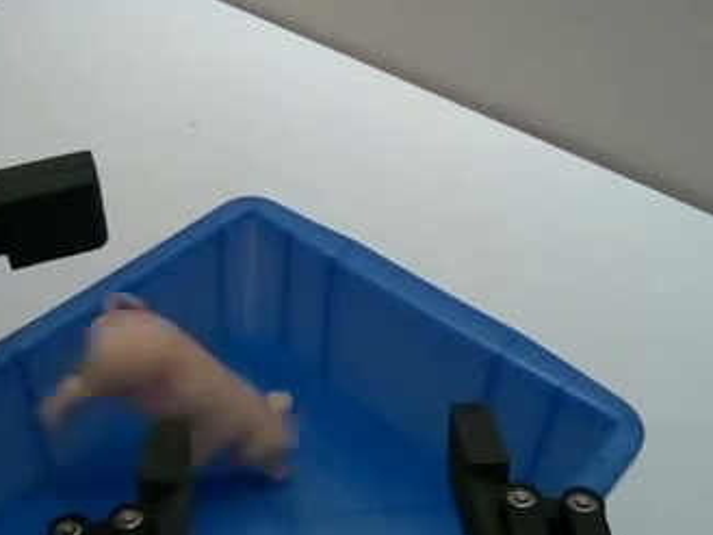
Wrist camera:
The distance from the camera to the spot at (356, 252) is 32.9 cm.
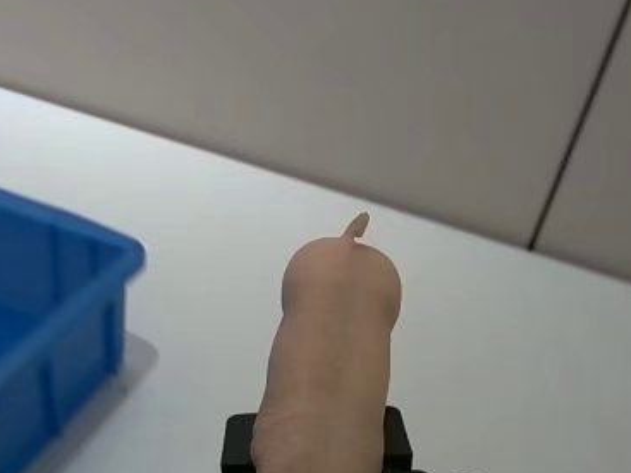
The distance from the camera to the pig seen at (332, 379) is 15.5 cm.
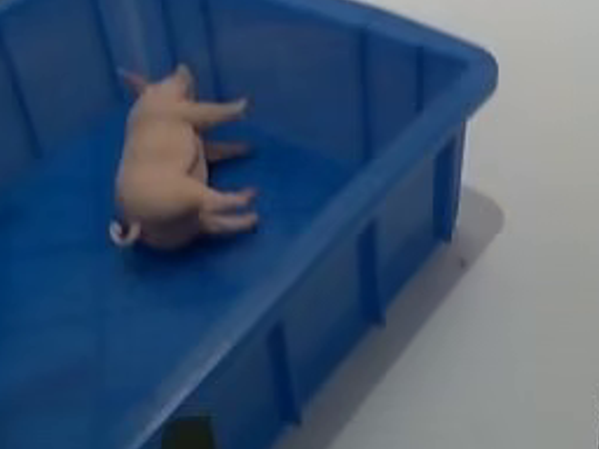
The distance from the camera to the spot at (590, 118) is 39.1 cm.
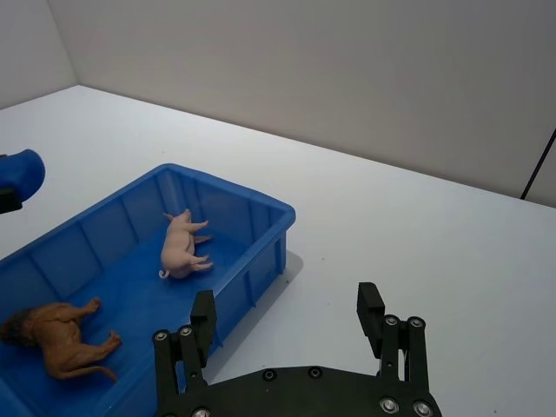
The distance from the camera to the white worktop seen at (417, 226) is 40.1 cm.
